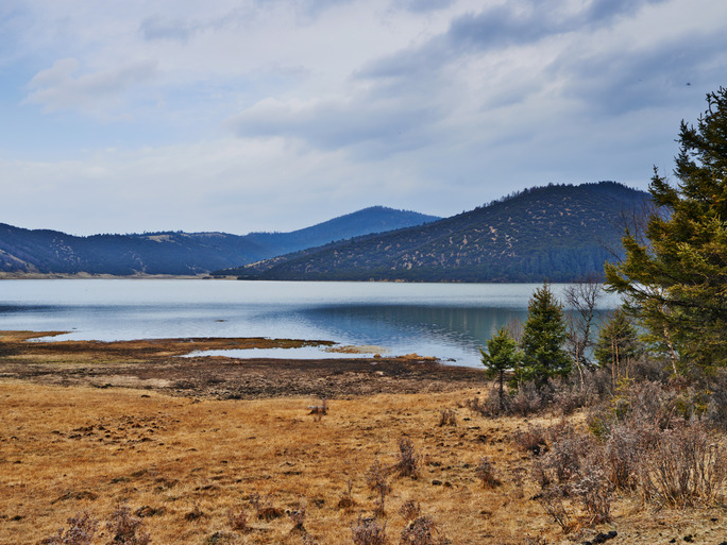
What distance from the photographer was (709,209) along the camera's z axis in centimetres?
1484

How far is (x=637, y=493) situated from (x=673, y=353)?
25.7 feet

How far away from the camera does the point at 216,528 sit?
9468mm

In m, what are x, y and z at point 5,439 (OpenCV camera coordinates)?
(-12.37, 5.76, 16.52)

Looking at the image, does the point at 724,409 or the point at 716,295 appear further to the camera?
the point at 716,295

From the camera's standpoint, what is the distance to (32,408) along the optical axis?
2182 centimetres

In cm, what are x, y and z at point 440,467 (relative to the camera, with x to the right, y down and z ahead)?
(196, 510, 1321)

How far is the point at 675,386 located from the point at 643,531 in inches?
333

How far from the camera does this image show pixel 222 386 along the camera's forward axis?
34.4 m

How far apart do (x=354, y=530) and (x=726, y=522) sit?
507 centimetres

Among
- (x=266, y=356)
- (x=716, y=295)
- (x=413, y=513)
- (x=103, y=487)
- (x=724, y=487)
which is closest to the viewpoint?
(x=724, y=487)

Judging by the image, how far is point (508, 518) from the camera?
8981 mm

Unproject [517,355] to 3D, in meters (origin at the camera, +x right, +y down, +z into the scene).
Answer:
(7.15, 3.90, 23.97)

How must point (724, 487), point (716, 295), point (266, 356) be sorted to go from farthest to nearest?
point (266, 356) → point (716, 295) → point (724, 487)

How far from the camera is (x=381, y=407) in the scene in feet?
83.2

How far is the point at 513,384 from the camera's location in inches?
936

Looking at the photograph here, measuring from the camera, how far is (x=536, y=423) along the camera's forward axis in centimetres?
1804

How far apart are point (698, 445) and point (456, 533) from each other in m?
4.01

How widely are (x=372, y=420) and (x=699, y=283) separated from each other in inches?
503

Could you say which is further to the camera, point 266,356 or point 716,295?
point 266,356

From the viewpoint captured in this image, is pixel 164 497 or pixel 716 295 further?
pixel 716 295

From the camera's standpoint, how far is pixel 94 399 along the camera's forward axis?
81.4ft

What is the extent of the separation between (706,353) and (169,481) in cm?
1578
